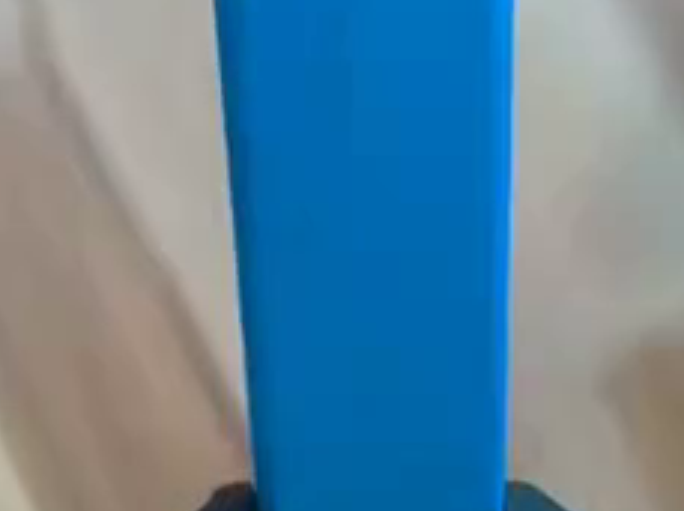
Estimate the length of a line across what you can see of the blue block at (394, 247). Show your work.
True size ≈ 2.2 cm
Opposite edges: (240, 256), (508, 241)
Size in pixels = √((508 − 240)² + (256 − 241)²) = 268 px
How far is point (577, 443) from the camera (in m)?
0.16
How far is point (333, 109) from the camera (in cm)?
7.6
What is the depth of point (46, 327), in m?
0.18
